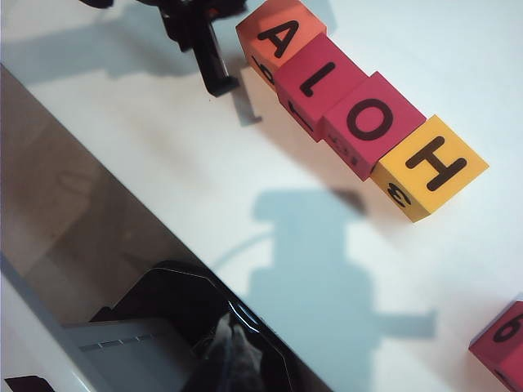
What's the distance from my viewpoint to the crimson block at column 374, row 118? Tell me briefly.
Around 10.2 inches.
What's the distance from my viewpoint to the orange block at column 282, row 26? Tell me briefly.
Around 11.2 inches.
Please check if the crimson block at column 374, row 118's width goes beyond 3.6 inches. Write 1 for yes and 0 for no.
0
